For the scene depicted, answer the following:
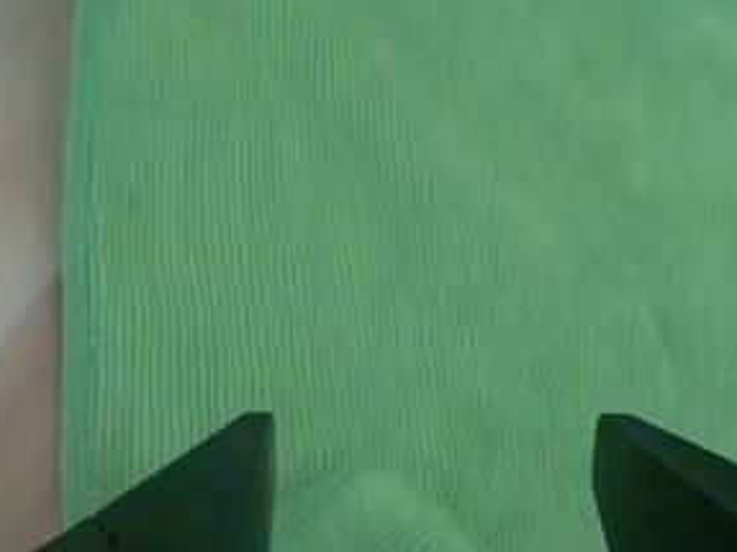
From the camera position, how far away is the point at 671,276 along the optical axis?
225mm

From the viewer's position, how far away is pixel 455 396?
193mm

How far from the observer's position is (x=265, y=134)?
20.4cm

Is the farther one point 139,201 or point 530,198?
point 530,198

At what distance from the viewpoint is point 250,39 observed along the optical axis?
213mm

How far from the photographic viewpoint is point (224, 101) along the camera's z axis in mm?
204

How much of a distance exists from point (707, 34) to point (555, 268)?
0.360 ft

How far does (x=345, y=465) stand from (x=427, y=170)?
79mm

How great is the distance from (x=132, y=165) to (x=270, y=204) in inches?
1.29

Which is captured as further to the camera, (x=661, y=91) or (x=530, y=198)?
(x=661, y=91)

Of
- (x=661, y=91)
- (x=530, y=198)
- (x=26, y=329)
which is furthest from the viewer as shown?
(x=661, y=91)

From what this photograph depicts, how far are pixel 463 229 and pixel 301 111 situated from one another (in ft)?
0.164

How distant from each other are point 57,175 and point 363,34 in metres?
0.089

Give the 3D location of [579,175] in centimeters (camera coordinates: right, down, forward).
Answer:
(5.8, -2.7, 23.0)

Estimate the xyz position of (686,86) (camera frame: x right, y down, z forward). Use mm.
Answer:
(97, -58, 256)

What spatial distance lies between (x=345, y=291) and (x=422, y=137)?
5.0cm

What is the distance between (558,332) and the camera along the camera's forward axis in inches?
8.18

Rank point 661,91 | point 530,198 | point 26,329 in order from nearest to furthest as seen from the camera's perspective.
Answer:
point 26,329 < point 530,198 < point 661,91

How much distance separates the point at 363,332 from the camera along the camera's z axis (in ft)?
0.631

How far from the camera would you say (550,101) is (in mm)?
238

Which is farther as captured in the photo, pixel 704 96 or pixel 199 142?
pixel 704 96

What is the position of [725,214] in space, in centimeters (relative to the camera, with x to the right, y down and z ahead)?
(10.2, -1.8, 24.0)

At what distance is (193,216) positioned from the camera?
0.623 ft
